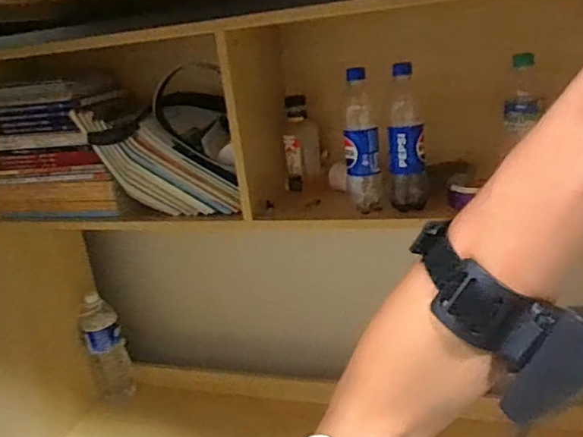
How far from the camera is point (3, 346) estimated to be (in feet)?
4.226

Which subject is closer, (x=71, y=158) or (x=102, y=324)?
(x=71, y=158)

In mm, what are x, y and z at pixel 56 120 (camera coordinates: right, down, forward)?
(-466, -195, 1073)

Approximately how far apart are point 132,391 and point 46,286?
35.0 cm

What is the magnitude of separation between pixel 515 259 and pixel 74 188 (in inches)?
39.82

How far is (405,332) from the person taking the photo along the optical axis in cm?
29.7

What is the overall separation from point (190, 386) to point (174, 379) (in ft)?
0.152

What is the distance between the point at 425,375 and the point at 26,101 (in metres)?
1.051

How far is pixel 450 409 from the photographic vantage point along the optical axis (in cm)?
30.1

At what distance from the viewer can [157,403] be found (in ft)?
4.708

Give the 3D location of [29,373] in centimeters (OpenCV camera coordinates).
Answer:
(-64.1, 38.0, 133.1)

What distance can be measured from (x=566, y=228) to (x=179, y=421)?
4.492ft

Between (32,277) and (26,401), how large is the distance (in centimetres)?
31.6

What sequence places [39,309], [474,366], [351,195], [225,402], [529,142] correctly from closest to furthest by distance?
[529,142] < [474,366] < [351,195] < [39,309] < [225,402]

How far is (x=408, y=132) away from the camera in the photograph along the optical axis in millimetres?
845

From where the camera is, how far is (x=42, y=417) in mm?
1368

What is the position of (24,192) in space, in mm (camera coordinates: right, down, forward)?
(-548, -54, 1115)

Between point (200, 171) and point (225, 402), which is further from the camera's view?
point (225, 402)

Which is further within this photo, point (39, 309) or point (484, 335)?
point (39, 309)

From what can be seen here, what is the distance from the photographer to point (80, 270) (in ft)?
4.489

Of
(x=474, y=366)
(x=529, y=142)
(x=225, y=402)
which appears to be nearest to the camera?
(x=529, y=142)

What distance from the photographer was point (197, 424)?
143.6 centimetres

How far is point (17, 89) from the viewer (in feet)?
3.624
